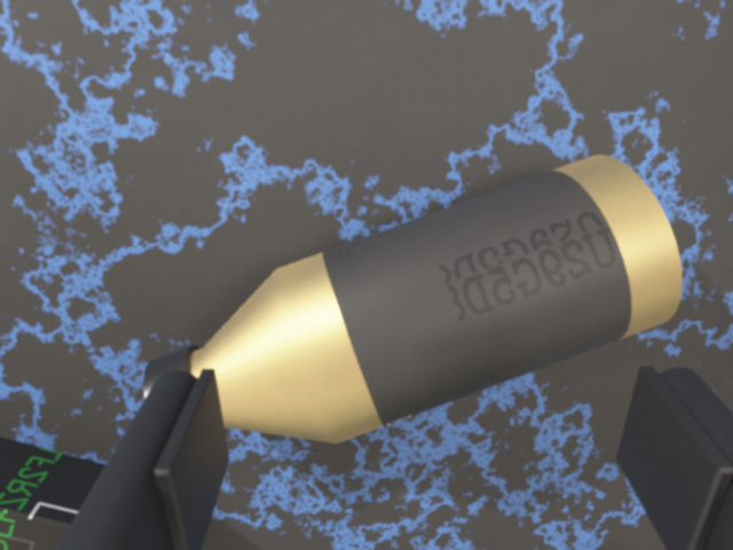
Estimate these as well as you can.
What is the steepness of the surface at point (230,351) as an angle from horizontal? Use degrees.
roughly 54 degrees

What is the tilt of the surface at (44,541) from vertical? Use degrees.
roughly 90 degrees

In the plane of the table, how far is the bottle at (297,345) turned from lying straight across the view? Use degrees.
roughly 19 degrees

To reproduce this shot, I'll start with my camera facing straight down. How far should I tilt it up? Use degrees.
roughly 17 degrees

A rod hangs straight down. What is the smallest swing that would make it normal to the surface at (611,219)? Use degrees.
roughly 37 degrees

